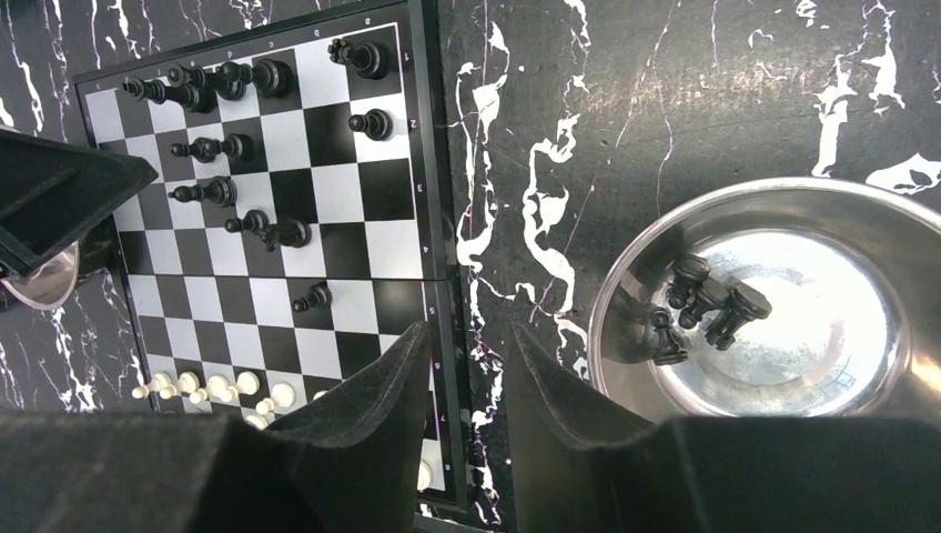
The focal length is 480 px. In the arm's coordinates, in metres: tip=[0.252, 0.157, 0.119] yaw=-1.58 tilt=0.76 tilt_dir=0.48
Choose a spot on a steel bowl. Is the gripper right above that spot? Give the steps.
Steel bowl: at (777, 194)
Where the gripper would land: (553, 271)
Error right in the picture ≈ 0.089 m
Error up in the picture ≈ 0.043 m
Picture right, in the arm's axes = (cos(yaw), sin(yaw)) = (cos(-1.58), sin(-1.58)) = (-0.009, -1.000)
Picture up, in the arm's axes = (-sin(yaw), cos(yaw)) = (1.000, -0.009)
Move = error right × picture right + error up × picture up = 0.089 × (-0.009, -1.000) + 0.043 × (1.000, -0.009) = (0.042, -0.089) m
Target = tip + move = (0.252, 0.157) + (0.042, -0.089) = (0.294, 0.068) m
Distance to move = √(0.042² + (-0.089)²) = 0.098 m
Lined up (within 0.02 m)? 0.098 ≥ 0.02, so no
